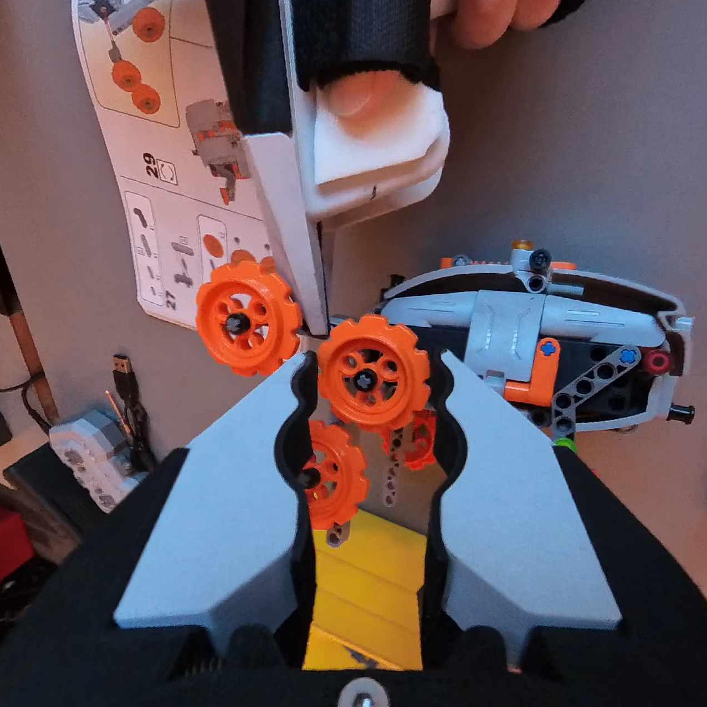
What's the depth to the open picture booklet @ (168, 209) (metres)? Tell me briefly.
About 0.275 meters.
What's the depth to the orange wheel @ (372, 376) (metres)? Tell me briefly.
About 0.147 meters.
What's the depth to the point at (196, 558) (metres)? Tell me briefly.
About 0.070 meters.
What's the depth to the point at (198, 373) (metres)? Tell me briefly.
About 0.335 meters.
